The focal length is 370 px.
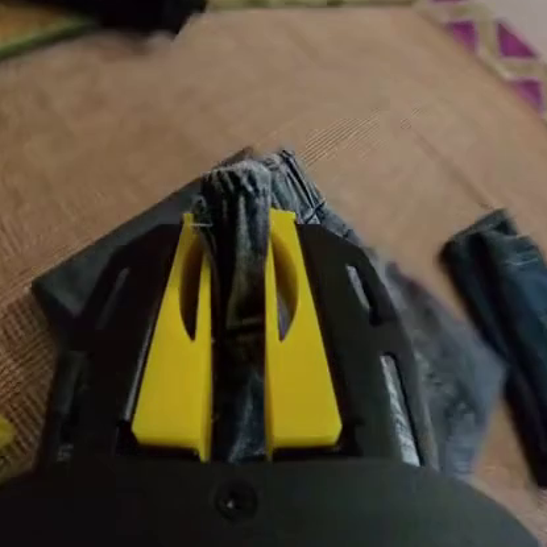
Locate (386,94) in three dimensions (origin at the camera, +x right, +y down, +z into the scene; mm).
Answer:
(243, -364, 696)

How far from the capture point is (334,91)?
1.961 ft

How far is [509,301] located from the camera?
0.468 m

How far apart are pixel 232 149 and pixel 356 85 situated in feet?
1.261

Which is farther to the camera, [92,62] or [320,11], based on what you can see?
[320,11]

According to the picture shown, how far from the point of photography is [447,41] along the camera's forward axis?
1281 millimetres

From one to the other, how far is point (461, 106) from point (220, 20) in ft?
2.364

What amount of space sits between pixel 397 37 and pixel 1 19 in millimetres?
1063

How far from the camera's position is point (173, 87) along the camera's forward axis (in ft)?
1.382

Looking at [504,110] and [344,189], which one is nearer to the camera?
[344,189]

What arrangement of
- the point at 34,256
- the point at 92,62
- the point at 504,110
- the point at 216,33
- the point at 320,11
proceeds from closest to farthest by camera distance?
1. the point at 34,256
2. the point at 92,62
3. the point at 216,33
4. the point at 320,11
5. the point at 504,110

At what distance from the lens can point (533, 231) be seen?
0.724 meters

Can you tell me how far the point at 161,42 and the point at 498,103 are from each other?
49.10 inches

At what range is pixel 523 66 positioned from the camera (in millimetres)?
1418

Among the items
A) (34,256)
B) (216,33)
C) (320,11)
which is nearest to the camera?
(34,256)

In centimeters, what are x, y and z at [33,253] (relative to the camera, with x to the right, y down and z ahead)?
(-19.2, -1.0, 26.1)

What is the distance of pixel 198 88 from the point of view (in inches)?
17.36

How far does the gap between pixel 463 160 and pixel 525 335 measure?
0.425 metres

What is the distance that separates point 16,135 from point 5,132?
12 mm

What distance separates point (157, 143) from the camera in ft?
1.214

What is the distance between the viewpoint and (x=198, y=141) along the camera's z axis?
1.305 ft

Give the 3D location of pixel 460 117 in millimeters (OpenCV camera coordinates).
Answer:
(496, -385, 846)
